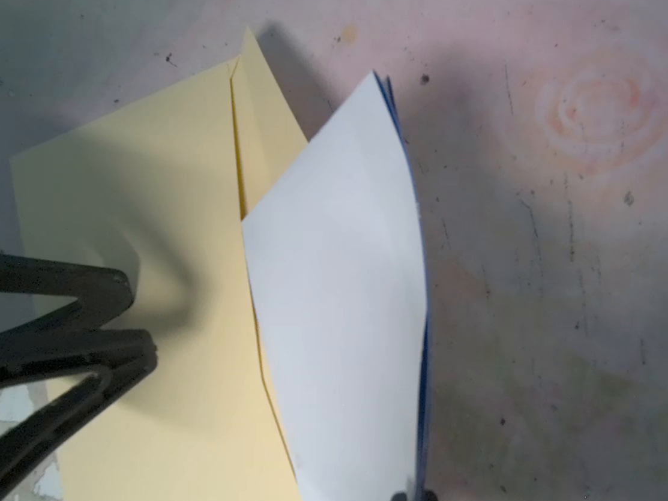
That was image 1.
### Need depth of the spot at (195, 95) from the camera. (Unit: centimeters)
17.2 cm

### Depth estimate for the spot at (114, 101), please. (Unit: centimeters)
18.6 cm

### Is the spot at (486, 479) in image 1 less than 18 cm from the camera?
Yes

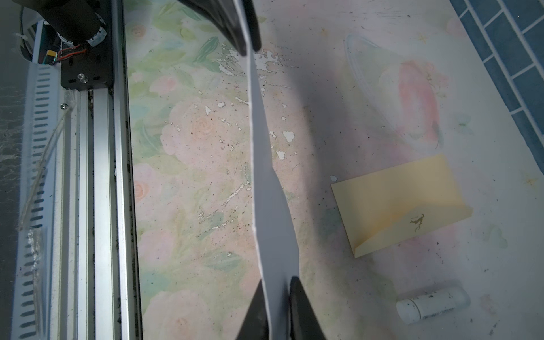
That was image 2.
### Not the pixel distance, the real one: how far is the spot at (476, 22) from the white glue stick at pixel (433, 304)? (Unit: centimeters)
57.8 cm

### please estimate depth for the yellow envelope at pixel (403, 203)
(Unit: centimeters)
31.9 cm

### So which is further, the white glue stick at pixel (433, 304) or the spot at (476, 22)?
The spot at (476, 22)

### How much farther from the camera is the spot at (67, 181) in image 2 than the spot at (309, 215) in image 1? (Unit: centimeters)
15.0 cm

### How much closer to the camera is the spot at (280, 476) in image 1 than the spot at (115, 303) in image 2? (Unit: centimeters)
11.3 cm

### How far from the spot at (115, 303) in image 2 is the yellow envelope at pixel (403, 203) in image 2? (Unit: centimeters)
44.5 cm

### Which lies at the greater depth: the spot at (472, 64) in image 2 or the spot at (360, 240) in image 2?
The spot at (472, 64) in image 2

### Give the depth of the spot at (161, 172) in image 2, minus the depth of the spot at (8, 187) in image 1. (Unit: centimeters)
9.2 cm

